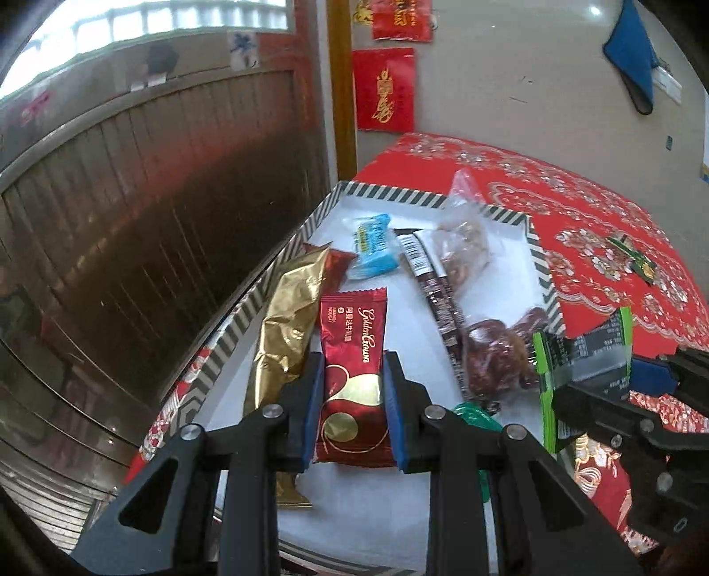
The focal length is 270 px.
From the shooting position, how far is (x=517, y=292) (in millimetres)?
220

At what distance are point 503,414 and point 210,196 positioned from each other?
0.478 meters

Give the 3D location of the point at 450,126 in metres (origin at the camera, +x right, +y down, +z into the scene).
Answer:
(0.271, -0.451, 0.608)

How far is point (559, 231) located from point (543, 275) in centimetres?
18.1

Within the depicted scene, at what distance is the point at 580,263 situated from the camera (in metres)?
0.251

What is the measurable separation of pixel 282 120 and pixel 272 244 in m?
0.285

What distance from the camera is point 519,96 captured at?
466mm

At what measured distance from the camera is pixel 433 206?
28.2 cm

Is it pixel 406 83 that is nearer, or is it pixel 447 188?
pixel 447 188

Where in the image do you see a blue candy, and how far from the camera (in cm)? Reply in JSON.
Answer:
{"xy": [374, 243], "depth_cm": 23.9}

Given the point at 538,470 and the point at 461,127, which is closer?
the point at 538,470

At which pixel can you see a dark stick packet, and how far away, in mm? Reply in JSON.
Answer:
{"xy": [436, 292], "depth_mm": 169}

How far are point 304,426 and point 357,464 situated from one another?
0.161 feet

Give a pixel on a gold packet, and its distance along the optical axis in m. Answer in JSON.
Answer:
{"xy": [288, 319], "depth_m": 0.161}

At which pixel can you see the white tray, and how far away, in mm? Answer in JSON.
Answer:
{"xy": [354, 523], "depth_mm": 107}

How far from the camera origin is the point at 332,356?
122 millimetres

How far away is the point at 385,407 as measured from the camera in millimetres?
102

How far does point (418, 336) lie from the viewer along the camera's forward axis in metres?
0.194

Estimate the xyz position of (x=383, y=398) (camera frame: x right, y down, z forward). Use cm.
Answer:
(1.3, 4.3, 10.6)

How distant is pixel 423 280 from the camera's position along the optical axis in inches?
6.83

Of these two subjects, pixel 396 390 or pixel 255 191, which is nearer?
pixel 396 390

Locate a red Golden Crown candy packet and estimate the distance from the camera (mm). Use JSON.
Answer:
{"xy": [352, 354], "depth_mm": 121}
